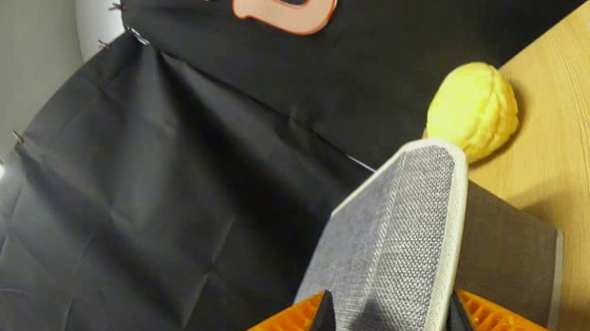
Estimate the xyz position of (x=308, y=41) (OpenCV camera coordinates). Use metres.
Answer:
(0.017, -0.376, 0.772)

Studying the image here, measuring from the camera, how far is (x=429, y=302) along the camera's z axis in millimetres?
111

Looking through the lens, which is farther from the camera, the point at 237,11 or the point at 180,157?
the point at 180,157

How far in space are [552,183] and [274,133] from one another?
2.623 feet

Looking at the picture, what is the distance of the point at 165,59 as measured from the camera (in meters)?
1.085

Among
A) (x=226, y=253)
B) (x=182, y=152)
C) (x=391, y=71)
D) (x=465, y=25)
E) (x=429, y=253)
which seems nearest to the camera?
(x=429, y=253)

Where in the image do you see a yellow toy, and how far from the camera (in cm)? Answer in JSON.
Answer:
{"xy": [474, 112], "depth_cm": 34.7}

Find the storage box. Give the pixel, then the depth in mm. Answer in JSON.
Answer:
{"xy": [507, 258], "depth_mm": 164}

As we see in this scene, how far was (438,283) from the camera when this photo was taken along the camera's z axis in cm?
11.4

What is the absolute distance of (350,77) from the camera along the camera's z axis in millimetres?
809

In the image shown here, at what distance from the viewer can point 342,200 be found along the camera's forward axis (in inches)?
35.96

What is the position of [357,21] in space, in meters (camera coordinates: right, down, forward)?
(0.124, -0.387, 0.646)

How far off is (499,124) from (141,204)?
0.935 meters

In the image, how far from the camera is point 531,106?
344 mm

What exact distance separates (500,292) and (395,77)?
692 mm

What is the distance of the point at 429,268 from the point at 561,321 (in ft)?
0.582

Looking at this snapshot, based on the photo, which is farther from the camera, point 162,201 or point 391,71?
point 162,201

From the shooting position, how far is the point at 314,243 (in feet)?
2.847

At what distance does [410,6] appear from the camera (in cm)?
54.2
